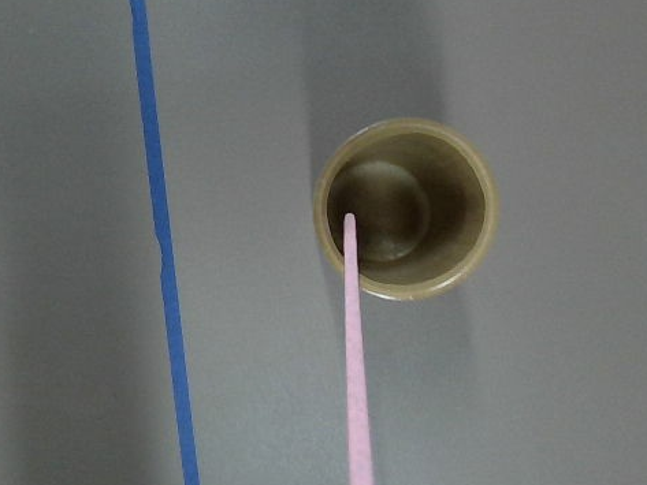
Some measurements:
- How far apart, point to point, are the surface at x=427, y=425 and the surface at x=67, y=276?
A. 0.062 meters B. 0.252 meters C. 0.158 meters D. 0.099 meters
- B.
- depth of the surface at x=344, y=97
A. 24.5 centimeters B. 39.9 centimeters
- B.
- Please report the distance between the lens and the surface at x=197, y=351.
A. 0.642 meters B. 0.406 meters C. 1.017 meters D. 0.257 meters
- B.
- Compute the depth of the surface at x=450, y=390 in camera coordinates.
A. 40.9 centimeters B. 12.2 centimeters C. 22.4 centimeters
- A.
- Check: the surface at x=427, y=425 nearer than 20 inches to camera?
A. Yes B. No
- A.
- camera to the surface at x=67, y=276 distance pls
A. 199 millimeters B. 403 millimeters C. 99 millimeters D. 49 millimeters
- B.
